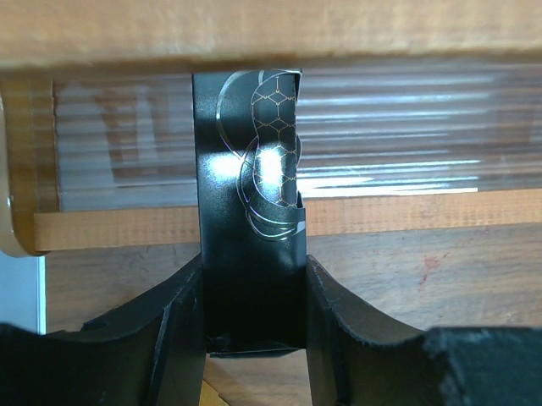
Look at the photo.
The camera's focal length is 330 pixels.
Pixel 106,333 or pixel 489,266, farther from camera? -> Pixel 489,266 is deeper.
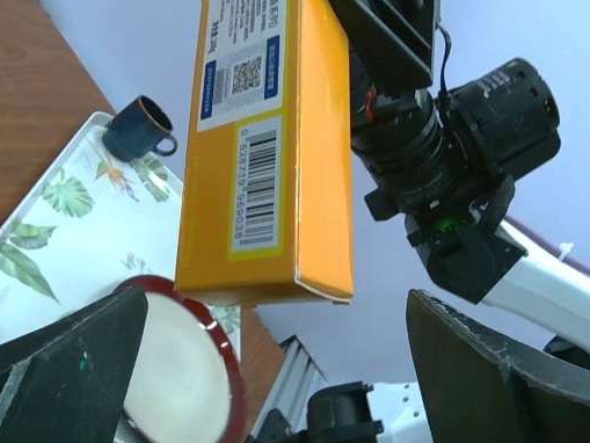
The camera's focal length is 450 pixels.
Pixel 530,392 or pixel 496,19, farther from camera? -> Pixel 496,19 is deeper.
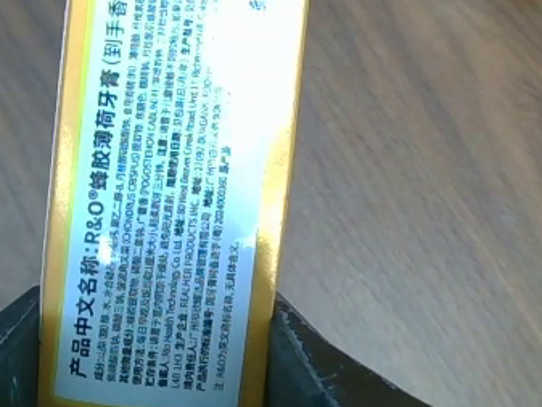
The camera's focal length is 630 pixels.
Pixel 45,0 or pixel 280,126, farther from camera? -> Pixel 45,0 is deeper.
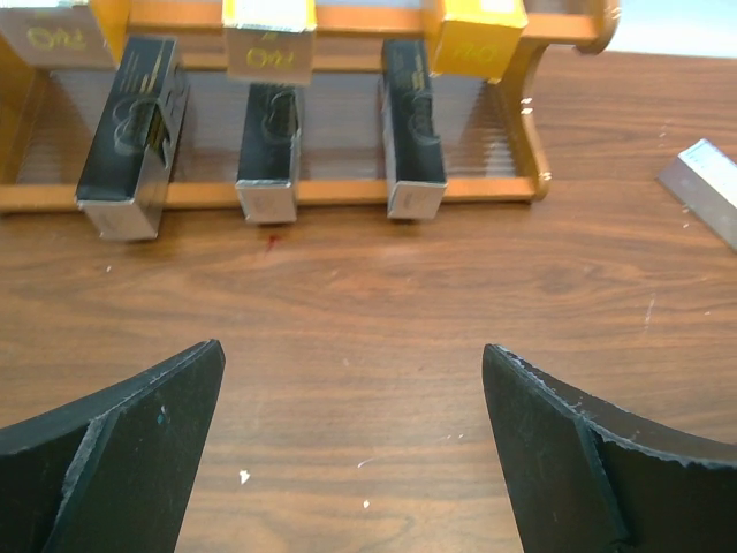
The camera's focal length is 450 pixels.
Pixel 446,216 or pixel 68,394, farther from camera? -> Pixel 446,216 is deeper.
